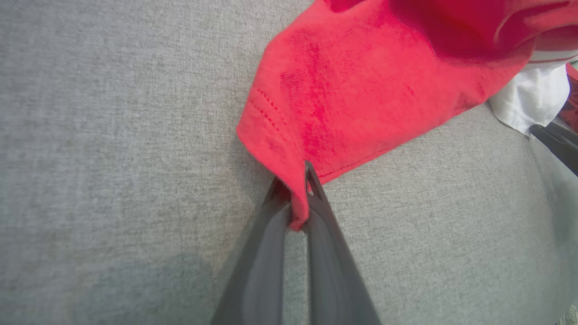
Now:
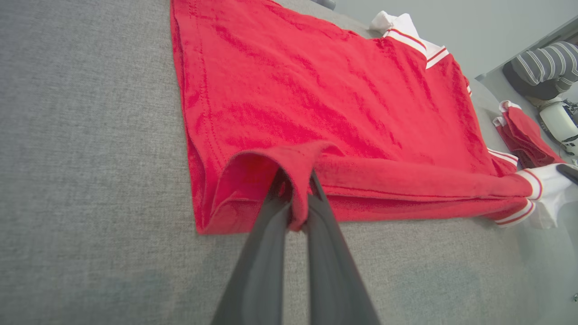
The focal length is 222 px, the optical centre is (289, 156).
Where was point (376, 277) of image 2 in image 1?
[348, 230]
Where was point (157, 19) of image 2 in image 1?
out of view
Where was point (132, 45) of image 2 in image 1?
out of view
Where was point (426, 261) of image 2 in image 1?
[432, 208]
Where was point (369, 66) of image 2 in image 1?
out of view
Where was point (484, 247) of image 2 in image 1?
[515, 193]
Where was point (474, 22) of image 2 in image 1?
out of view
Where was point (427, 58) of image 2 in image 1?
out of view
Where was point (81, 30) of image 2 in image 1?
out of view
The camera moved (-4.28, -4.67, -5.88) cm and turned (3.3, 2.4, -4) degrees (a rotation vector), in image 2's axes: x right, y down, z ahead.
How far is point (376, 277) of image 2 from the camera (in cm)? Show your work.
Same point in image 1: (348, 230)
Lens distortion: small
With the camera's turn undone = (348, 230) rotated by (-3.3, -2.4, 4) degrees = (334, 247)
Shift in x = 334 - 376 = -42 px
Pixels from centre = 334 - 289 = 45 px
Depth = (focal length * move right - pixels from centre * move ahead) / shift = (222 * (-4.28) - 45 * (-5.88)) / (-42) = (-950.16 - (-264.6)) / (-42) = -685.56 / (-42) = 16.3 cm
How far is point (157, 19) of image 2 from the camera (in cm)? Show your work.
Same point in image 1: out of view, so can't triangulate
Estimated depth ~ 16.2 cm
